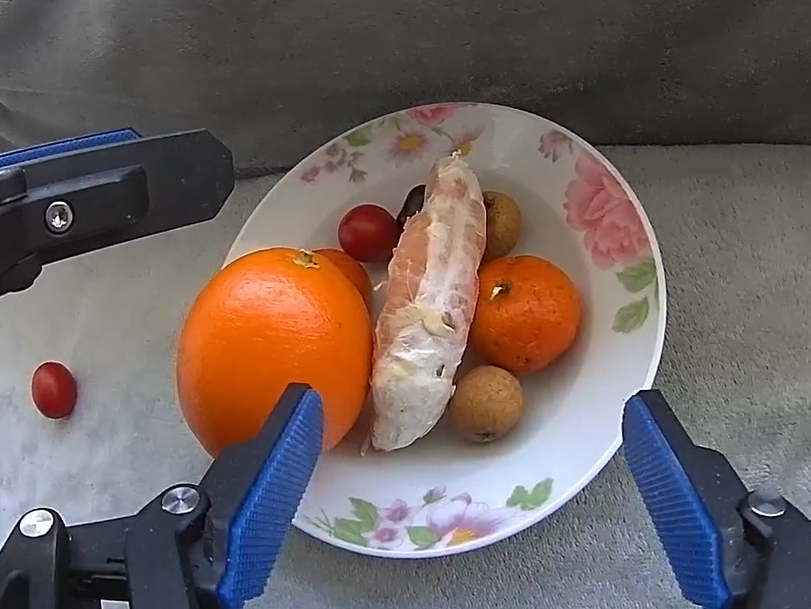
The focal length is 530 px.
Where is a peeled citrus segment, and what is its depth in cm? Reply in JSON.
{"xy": [430, 308], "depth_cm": 15.8}
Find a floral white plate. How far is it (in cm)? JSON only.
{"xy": [552, 474], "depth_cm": 14.9}
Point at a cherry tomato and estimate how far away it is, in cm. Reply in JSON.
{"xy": [370, 230], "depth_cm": 21.4}
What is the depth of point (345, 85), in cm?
21.7
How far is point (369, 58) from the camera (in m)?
0.20
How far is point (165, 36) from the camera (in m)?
0.17
